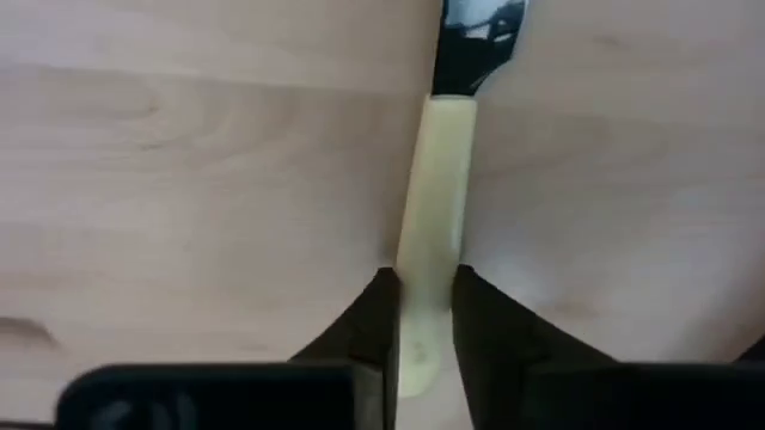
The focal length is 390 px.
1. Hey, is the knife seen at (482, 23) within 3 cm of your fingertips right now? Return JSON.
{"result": false}
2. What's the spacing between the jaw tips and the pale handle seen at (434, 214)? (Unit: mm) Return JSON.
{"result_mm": 25}
